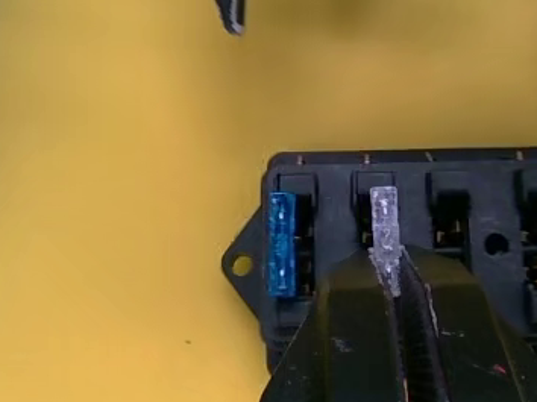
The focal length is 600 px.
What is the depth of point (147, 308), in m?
0.14
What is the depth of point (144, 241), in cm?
14.2
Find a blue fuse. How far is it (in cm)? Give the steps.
Position in the image: (279, 202)
Opposite edges: (281, 193), (281, 296)
Apparent span = 296 - 193 = 103 px
Actual span: about 1.9 cm
Distance = focal length * actual span / apparent span = 600 * 1.9 / 103 = 11.1 cm
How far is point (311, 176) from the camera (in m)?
0.12
